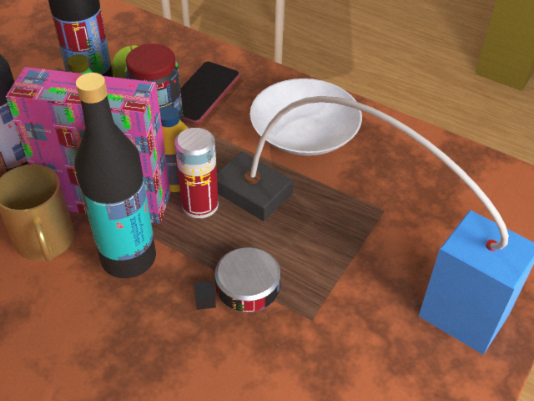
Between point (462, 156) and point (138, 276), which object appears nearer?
point (138, 276)

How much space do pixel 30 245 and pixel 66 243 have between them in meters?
0.050

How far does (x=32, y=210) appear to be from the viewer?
0.893 metres

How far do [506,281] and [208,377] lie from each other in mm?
362

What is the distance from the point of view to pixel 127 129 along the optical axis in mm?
880

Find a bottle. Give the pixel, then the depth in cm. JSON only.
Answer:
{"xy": [113, 186], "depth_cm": 81.6}

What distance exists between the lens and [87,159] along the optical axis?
801mm

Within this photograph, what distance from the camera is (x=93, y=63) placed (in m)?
1.147

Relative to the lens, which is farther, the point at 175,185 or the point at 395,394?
the point at 175,185

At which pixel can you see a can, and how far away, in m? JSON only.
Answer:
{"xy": [197, 172], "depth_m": 0.943}

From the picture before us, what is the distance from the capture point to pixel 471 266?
79.0cm

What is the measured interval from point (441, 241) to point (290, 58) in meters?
1.845

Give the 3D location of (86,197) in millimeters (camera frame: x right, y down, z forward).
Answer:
(-215, -3, 843)

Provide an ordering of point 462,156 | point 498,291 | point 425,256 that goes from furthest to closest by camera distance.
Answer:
1. point 462,156
2. point 425,256
3. point 498,291

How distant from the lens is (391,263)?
96.9 centimetres

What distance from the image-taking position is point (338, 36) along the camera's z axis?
9.306 ft

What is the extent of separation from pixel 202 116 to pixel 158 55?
0.503 feet

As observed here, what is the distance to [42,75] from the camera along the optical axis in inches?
35.40

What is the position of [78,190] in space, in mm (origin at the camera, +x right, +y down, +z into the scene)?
(-263, -13, 985)
